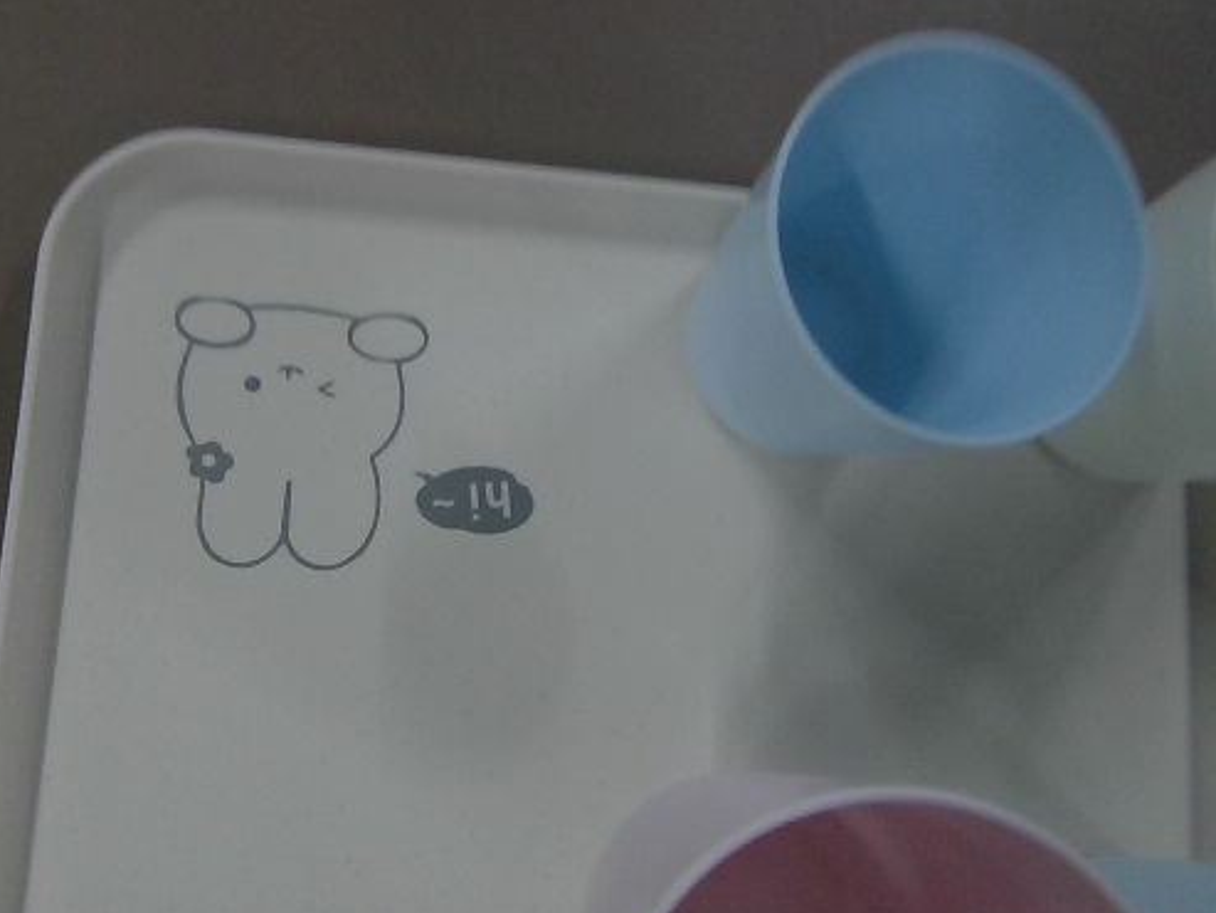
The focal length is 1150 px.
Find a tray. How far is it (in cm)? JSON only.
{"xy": [400, 571], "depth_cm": 27.9}
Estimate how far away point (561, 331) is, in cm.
29.6
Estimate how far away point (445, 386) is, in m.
0.288
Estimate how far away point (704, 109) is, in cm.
31.7
